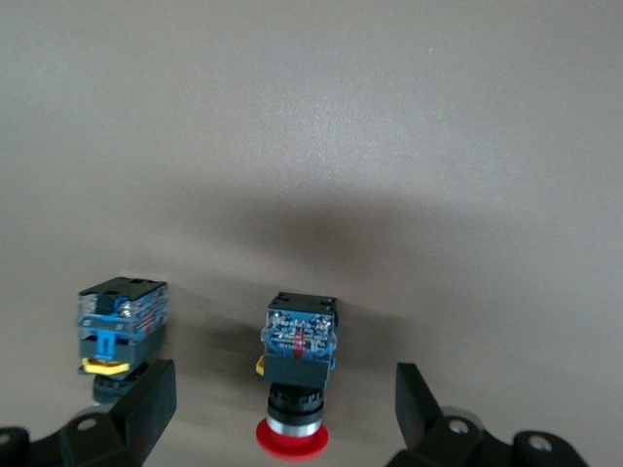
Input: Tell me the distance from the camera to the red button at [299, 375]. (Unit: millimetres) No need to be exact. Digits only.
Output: 184
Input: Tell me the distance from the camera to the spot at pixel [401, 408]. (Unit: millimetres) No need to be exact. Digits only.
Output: 138
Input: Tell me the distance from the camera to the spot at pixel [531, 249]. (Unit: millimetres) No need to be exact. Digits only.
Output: 193
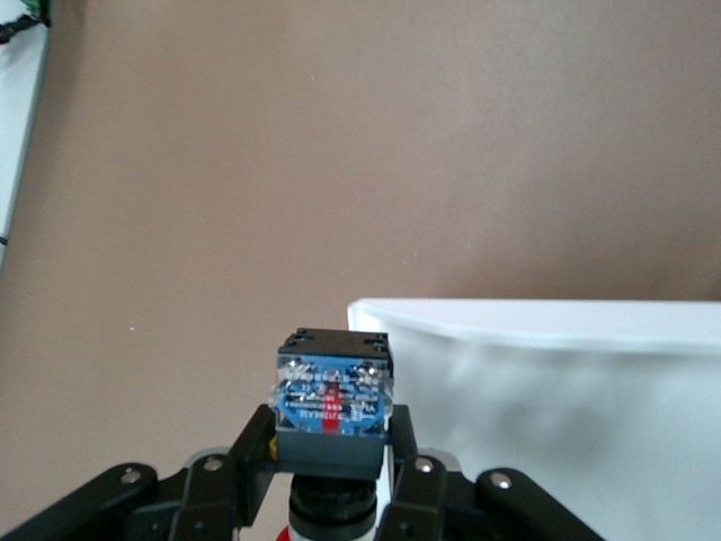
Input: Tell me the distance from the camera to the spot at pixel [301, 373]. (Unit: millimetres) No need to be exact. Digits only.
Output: 131
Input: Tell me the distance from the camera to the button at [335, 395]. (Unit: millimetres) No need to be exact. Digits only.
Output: 130
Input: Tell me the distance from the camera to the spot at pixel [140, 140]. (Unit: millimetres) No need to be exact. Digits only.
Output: 421
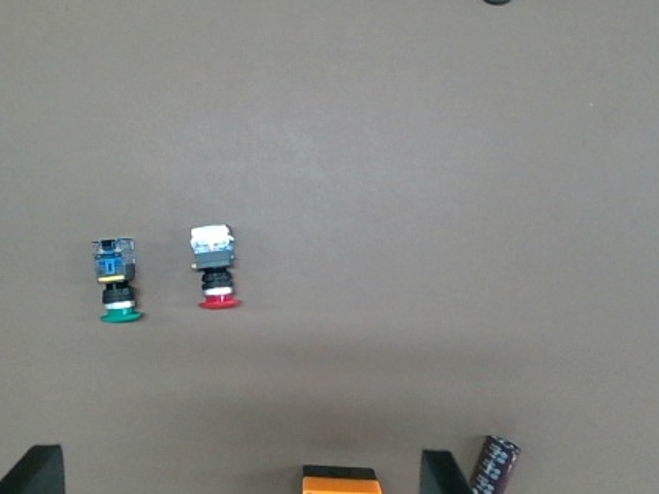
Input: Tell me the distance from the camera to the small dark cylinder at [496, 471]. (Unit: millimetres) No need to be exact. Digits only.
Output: 584
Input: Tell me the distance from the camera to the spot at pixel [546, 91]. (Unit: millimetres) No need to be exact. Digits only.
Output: 606
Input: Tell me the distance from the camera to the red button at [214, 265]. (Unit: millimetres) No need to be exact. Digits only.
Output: 566
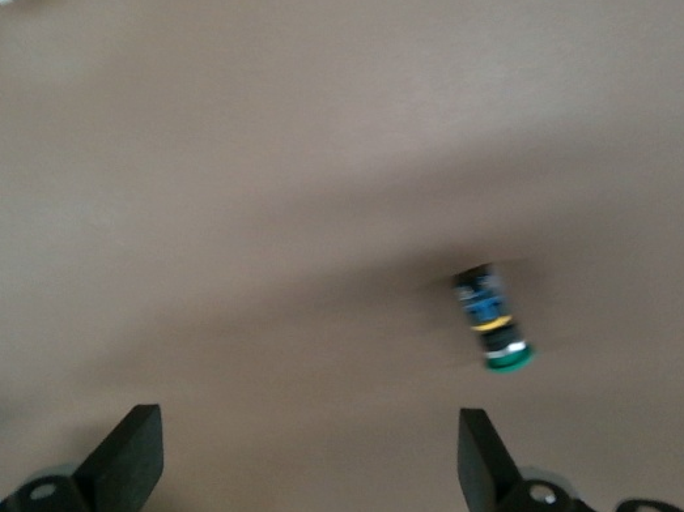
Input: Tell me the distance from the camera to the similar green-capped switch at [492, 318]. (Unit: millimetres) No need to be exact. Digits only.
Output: 376
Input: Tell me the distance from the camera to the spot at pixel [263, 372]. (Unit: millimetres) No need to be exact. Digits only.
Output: 477
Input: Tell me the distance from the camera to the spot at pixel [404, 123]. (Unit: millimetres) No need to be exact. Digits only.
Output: 391
